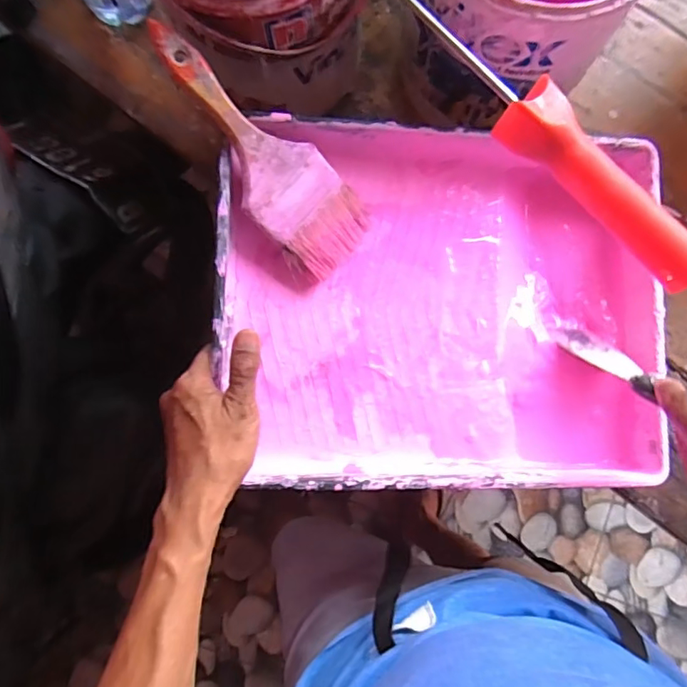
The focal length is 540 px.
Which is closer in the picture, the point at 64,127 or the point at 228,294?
the point at 228,294

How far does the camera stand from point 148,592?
1.043ft

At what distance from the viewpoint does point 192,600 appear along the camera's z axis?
0.321 metres

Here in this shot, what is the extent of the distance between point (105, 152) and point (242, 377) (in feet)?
1.549

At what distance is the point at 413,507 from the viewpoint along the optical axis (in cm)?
116.3

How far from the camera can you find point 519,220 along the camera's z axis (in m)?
0.493

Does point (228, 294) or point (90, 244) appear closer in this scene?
point (228, 294)

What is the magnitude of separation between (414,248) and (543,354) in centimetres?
14.5

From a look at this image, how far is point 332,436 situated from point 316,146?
9.03 inches

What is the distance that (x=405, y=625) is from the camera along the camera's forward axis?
1.255 feet

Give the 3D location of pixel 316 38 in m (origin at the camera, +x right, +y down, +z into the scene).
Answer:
(-0.021, -0.239, 0.421)

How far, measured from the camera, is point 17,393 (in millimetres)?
544

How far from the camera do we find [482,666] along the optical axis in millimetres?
279

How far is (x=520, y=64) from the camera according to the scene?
1.330ft

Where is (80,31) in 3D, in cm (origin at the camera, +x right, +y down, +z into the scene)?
(-27.5, -32.7, 56.1)

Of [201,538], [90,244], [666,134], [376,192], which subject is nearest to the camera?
[201,538]

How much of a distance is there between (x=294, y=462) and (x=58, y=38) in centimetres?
51.2

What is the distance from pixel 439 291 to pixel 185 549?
11.03 inches

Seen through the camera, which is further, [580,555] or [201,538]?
[580,555]

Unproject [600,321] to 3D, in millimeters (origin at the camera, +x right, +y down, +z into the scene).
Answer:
(230, -19, 480)

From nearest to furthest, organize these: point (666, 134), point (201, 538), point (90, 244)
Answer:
point (201, 538) → point (666, 134) → point (90, 244)

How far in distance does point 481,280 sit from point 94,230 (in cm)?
45.3

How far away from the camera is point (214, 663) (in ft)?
3.959
